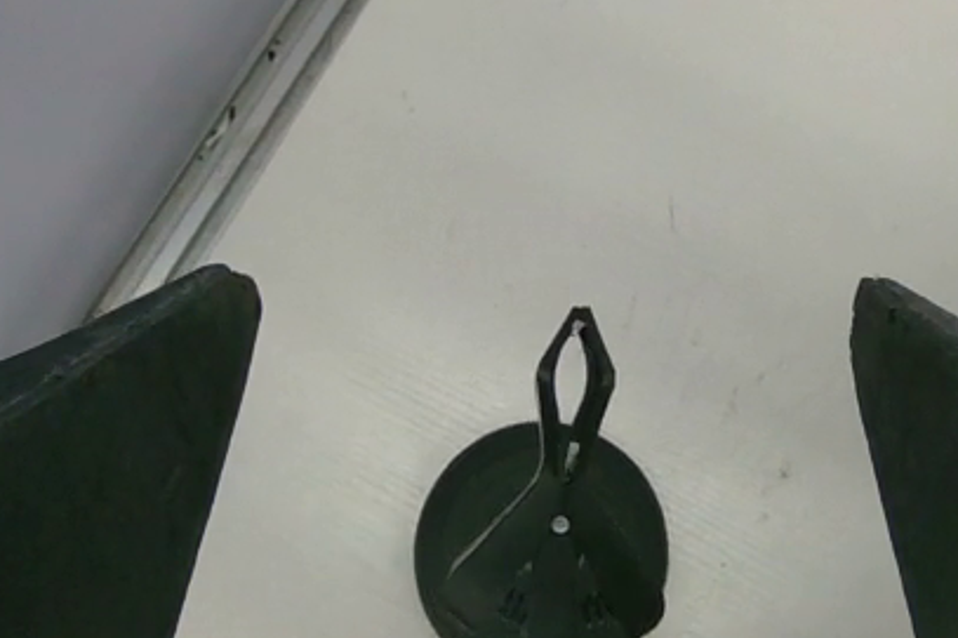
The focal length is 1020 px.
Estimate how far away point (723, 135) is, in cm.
52.9
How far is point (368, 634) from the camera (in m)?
0.432
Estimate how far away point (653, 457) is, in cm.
46.6
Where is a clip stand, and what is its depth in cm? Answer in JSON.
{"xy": [523, 622], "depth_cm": 42.4}
